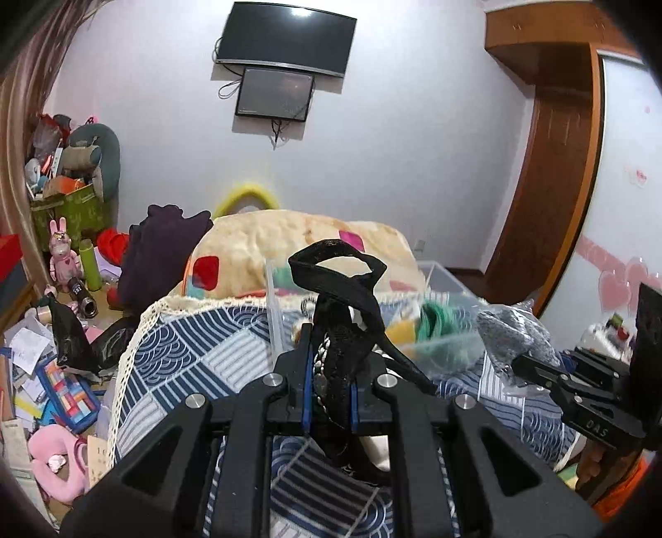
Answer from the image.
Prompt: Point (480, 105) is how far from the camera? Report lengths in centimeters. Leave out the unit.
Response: 140.7

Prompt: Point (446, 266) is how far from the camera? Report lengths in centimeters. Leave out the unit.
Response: 214.2

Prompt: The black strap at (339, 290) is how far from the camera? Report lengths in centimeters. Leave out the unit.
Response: 10.2

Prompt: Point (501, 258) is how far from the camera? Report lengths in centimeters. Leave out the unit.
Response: 199.4

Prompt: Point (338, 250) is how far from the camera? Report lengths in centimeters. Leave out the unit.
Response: 12.6

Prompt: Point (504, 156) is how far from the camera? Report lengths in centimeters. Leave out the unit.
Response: 168.6

